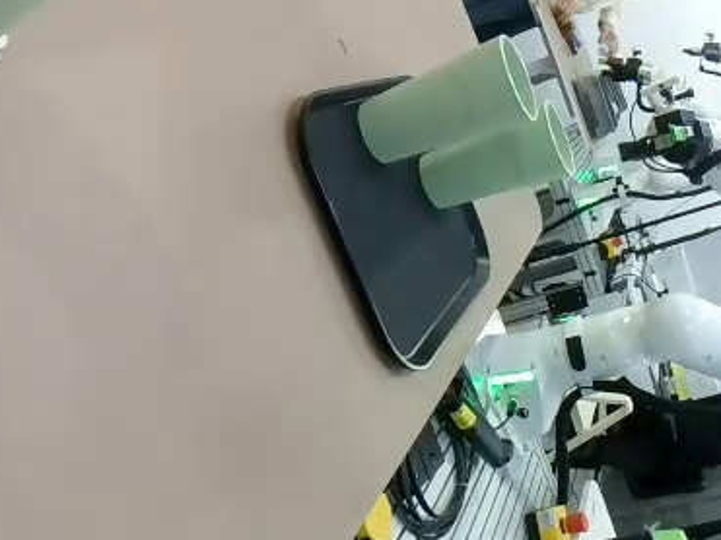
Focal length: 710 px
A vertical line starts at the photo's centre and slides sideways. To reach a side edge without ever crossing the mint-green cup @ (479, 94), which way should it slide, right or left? left
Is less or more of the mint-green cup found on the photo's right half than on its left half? more
